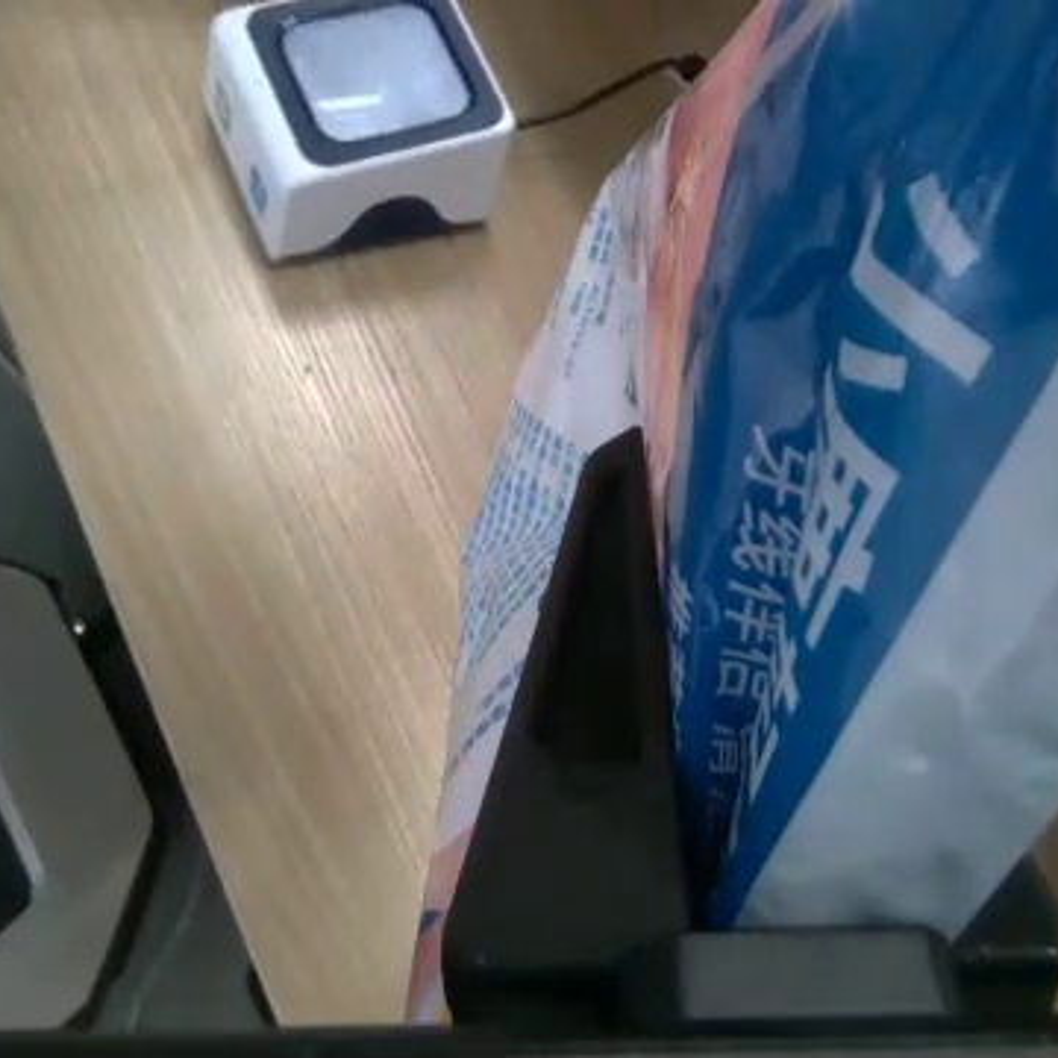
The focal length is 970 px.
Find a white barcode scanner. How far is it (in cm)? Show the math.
Position in the image: (360, 116)
Opposite edges: (219, 140), (500, 93)
Size in the image = √((500 - 219)² + (140 - 93)²) = 285 px
Physical size ≈ 12.1 cm
Depth = focal length × physical size / size in the image = 970 × 12.1 / 285 = 41.2 cm
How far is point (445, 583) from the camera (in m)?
0.391
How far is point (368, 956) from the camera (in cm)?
33.1
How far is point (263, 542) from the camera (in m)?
0.372
